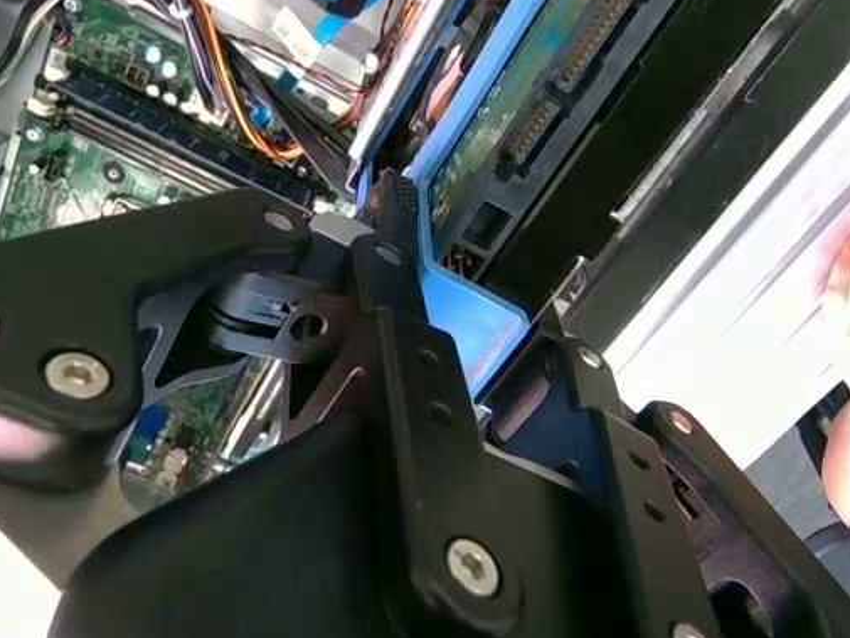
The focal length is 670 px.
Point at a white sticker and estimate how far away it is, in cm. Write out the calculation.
Location: (298, 39)
Endpoints: (278, 15), (314, 60)
Size in pixels = √((314 − 278)² + (60 − 15)²) = 58 px
True size ≈ 2.5 cm
Distance from the camera = focal length × true size ÷ size in pixels = 670 × 2.5 ÷ 58 = 28.9 cm
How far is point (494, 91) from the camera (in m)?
0.149
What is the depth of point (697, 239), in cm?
20.3
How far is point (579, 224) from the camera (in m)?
0.143
